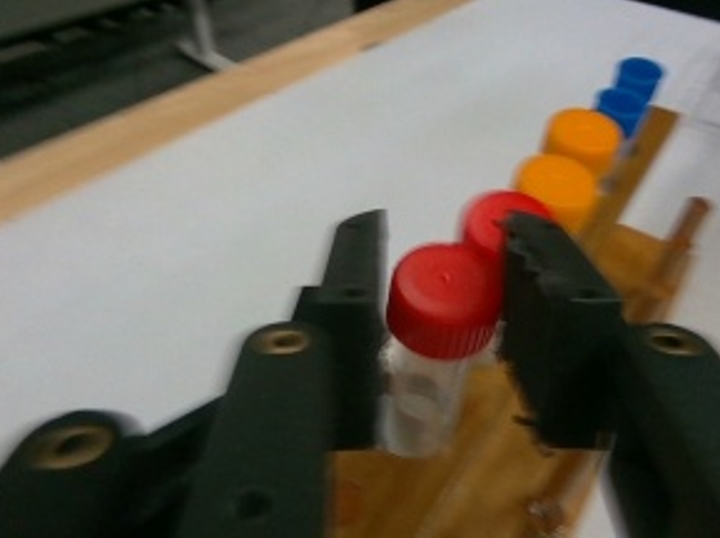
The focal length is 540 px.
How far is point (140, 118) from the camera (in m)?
0.428
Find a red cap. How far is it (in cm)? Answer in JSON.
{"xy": [442, 307], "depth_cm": 9.1}
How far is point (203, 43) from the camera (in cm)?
175.5
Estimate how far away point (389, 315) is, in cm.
9.6
